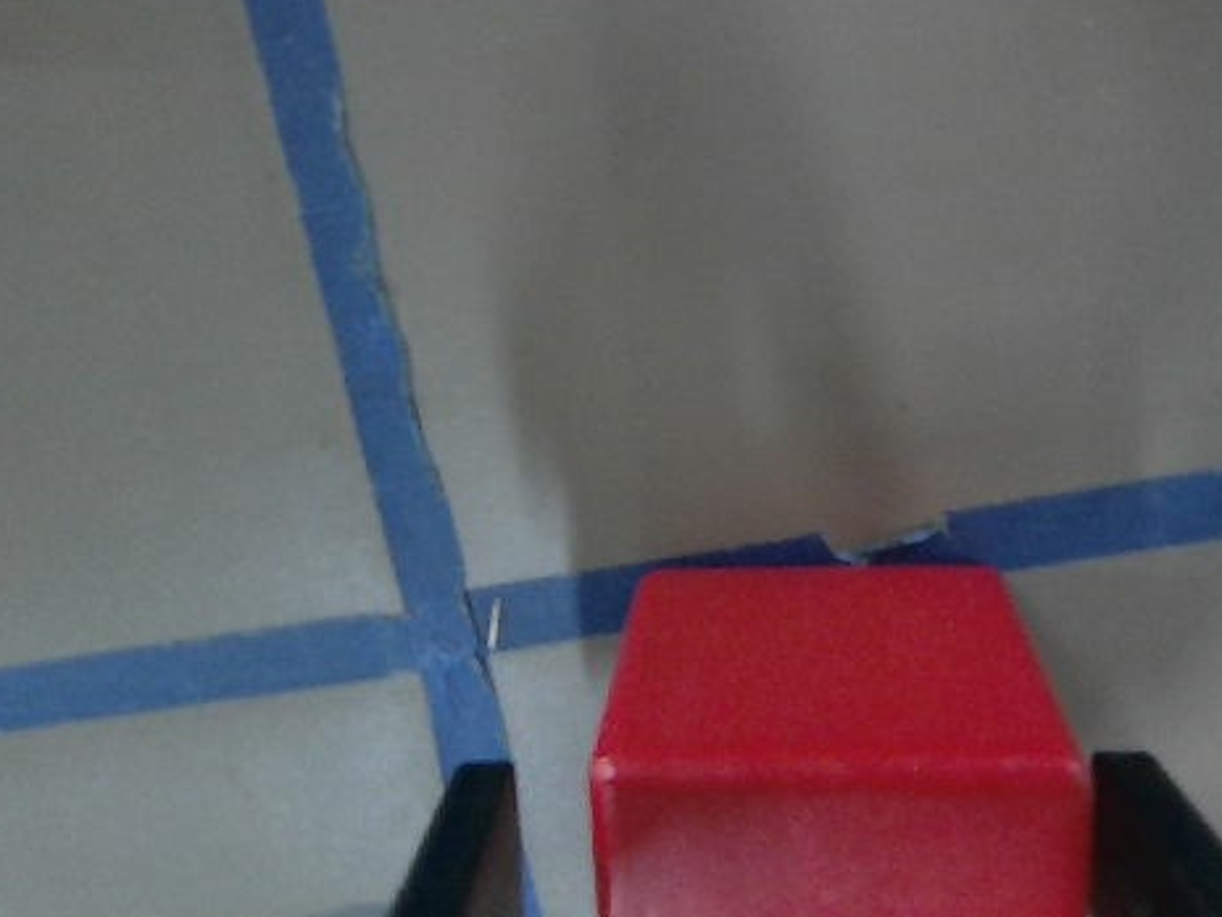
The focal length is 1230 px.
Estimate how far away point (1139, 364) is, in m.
0.158
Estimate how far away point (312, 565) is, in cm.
17.2
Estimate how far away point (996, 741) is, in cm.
12.0
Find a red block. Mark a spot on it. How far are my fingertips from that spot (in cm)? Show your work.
Where the fingertips would meet: pixel (798, 807), depth: about 16.0 cm
Red block: pixel (841, 773), depth: about 11.7 cm
Forward = object depth - fingertip depth = 11.7 - 16.0 = -4.3 cm
Right of the fingertips: about 0.1 cm
Down from the fingertips: about -1.9 cm
Straight-line distance = sqrt(forward^2 + right^2 + down^2) = sqrt((-4.3)^2 + 0.1^2 + (-1.9)^2) = 4.7 cm
